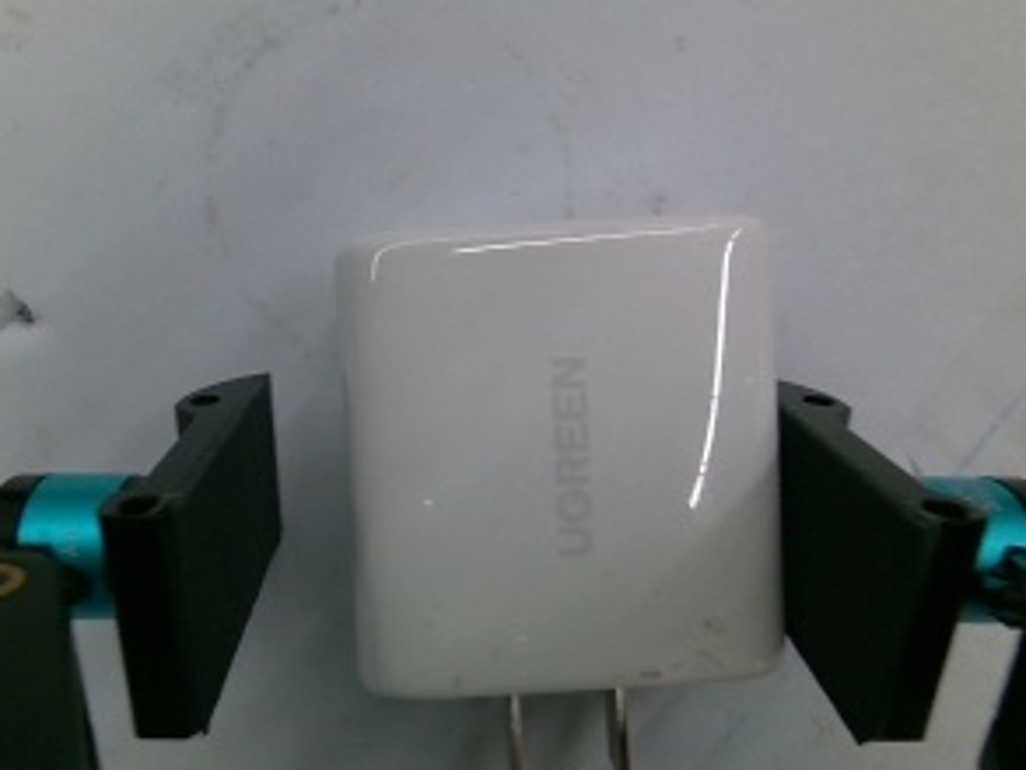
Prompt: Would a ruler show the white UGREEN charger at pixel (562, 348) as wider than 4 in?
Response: no

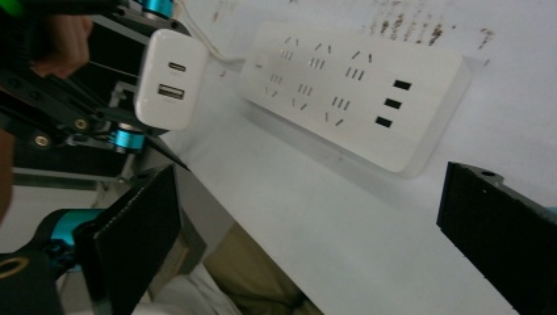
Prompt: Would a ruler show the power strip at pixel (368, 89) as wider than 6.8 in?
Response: no

